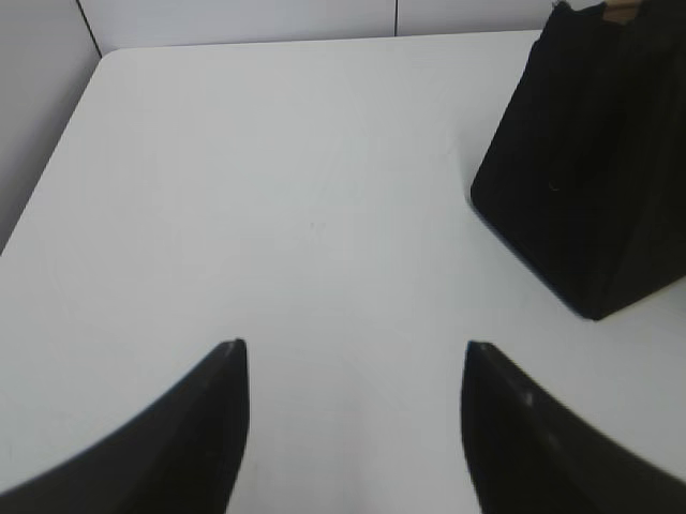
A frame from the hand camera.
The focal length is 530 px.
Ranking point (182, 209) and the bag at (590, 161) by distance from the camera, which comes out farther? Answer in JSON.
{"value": "point (182, 209)"}
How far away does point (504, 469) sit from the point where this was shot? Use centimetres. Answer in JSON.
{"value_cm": 9.2}
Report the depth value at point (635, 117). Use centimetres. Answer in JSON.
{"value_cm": 34.2}
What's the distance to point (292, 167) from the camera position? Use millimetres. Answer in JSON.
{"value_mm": 548}
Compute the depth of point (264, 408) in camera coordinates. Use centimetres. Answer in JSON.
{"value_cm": 37.8}
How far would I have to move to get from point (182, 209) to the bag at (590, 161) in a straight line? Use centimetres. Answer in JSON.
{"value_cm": 36.0}
